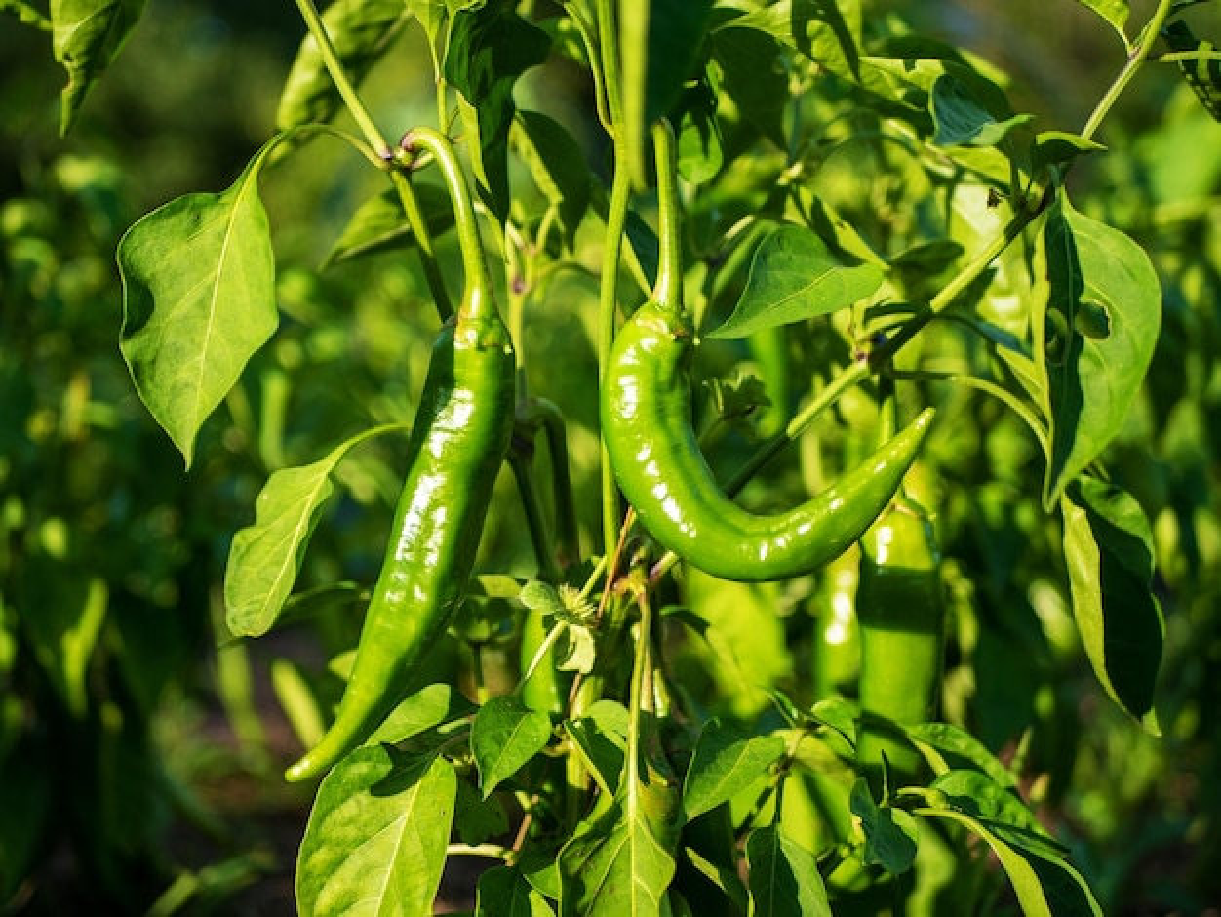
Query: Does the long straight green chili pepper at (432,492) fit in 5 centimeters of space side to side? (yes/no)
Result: yes
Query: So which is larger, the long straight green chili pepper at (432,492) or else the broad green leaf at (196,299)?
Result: long straight green chili pepper
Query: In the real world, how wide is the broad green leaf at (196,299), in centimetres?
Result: 4.0
